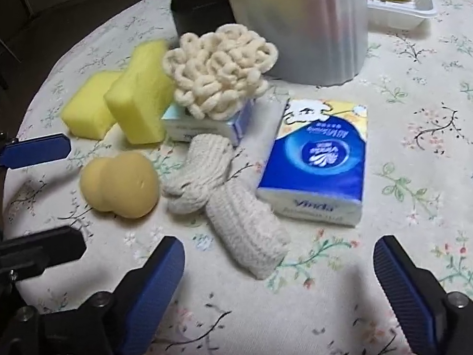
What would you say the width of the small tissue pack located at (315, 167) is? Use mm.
50 millimetres

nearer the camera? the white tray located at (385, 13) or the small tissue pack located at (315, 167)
The small tissue pack

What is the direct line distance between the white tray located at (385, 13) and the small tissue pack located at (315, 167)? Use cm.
20.6 centimetres

